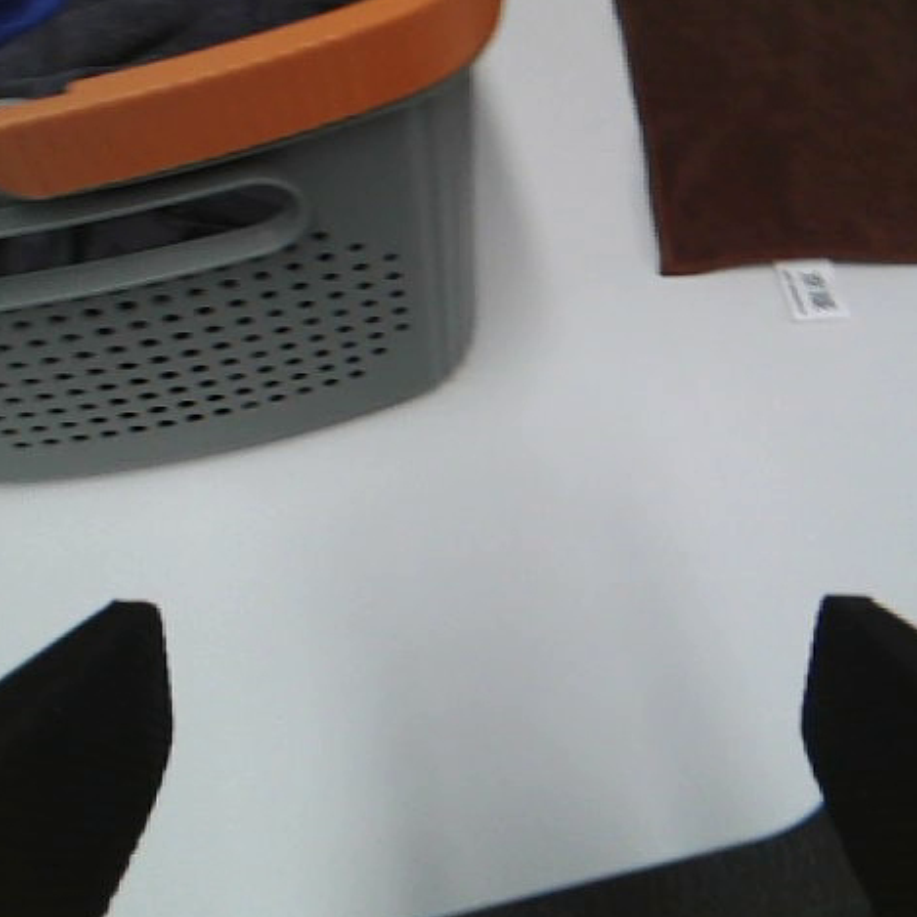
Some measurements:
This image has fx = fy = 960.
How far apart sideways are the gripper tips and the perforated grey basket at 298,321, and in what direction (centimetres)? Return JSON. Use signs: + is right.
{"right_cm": -6.1}

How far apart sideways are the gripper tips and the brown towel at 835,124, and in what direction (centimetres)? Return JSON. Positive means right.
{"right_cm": 17.8}

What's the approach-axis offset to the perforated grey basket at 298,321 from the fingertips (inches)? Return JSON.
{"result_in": 8.4}

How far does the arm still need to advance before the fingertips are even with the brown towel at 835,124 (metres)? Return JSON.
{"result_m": 0.396}

